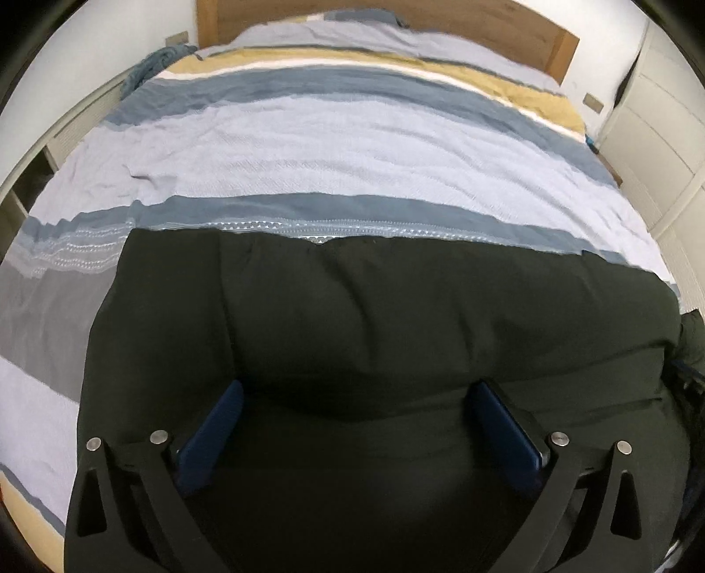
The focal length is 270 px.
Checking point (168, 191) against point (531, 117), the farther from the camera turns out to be point (531, 117).
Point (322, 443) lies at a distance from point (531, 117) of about 102 centimetres.
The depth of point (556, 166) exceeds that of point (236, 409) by 34 centimetres.
